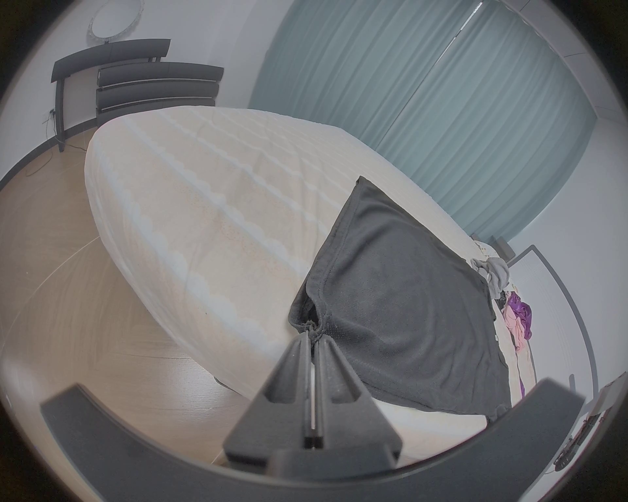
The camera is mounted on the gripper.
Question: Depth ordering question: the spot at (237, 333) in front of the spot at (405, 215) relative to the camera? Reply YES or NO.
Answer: YES

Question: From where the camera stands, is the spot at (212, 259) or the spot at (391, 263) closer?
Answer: The spot at (212, 259)

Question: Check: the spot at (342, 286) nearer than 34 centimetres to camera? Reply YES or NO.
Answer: YES

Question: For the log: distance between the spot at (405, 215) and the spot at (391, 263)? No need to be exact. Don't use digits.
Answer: Twenty centimetres

